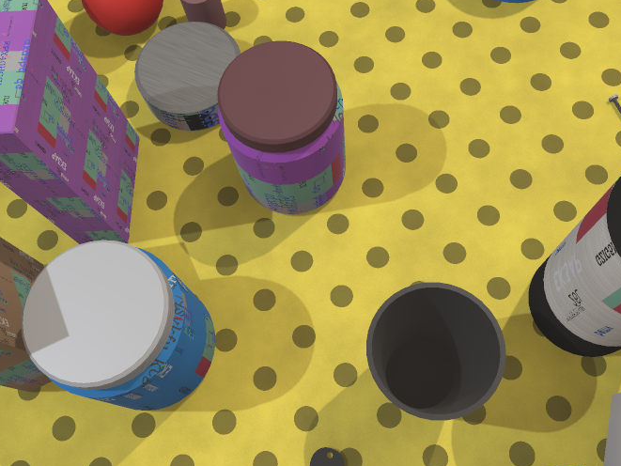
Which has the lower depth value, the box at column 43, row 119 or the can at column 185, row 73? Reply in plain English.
The box is nearer the lens.
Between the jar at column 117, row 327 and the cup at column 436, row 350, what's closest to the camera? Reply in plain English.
Looks like the jar.
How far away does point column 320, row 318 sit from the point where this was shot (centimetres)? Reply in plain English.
Somewhere near 44.5 centimeters.
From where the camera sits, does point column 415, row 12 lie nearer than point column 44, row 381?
no
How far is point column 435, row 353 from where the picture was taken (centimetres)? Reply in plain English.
Around 42.7 centimeters.
